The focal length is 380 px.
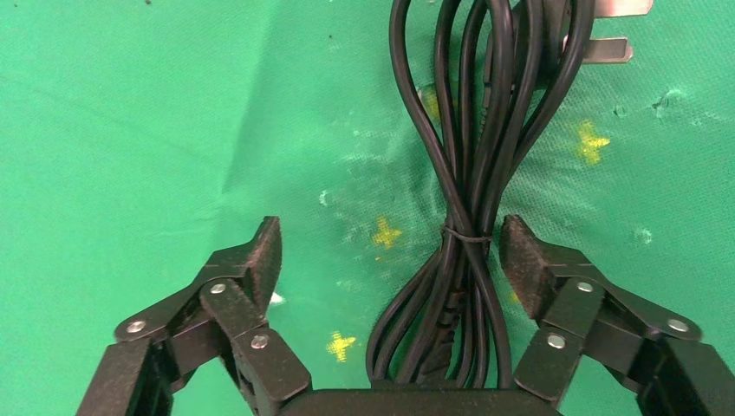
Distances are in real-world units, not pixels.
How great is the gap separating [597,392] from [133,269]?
23.5 cm

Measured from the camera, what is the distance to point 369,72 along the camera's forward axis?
0.158 meters

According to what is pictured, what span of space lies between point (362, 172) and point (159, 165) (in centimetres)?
10.8

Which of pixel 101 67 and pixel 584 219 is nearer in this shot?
pixel 584 219

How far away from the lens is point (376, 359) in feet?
0.571

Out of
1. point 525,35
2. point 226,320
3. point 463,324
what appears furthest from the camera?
point 463,324

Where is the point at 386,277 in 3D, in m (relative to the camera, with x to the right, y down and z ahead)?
(0.008, 0.029, 0.171)

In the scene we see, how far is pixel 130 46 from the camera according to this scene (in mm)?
186

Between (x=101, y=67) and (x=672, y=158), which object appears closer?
(x=672, y=158)

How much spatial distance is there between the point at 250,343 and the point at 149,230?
145mm

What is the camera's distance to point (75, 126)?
0.202 metres

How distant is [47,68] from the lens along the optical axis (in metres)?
0.201

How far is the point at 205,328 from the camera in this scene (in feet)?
0.337

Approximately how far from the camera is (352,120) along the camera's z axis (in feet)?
0.535

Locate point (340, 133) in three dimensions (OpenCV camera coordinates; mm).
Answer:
(-12, -34, 165)

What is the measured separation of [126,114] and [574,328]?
21.6 centimetres

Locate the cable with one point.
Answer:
(463, 174)

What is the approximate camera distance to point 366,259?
0.563 ft
